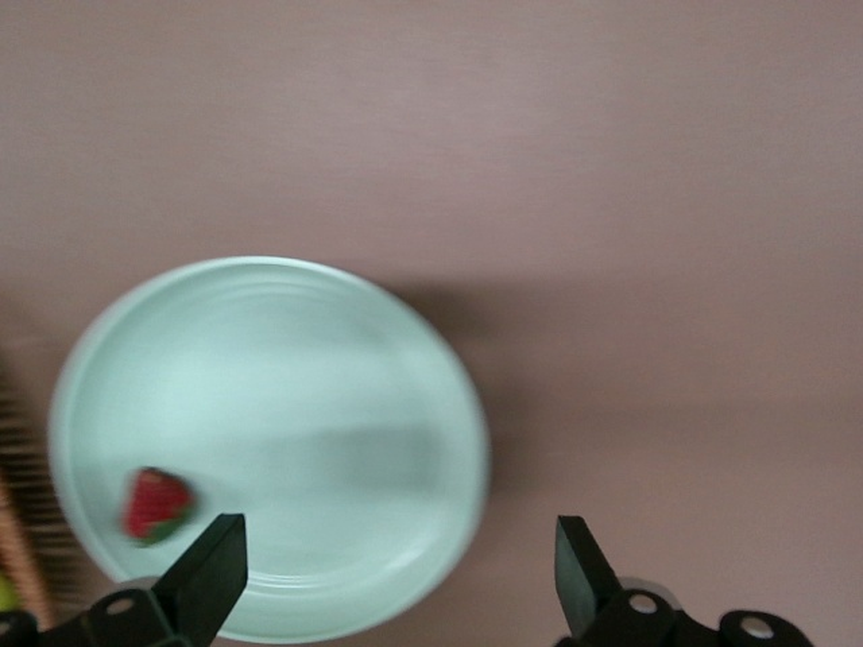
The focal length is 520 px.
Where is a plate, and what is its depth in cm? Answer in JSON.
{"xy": [279, 383], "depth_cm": 26.0}
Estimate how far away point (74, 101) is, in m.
0.233
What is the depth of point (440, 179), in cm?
24.4
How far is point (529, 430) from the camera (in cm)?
27.2
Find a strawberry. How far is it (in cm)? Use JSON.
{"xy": [159, 504], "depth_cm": 25.5}
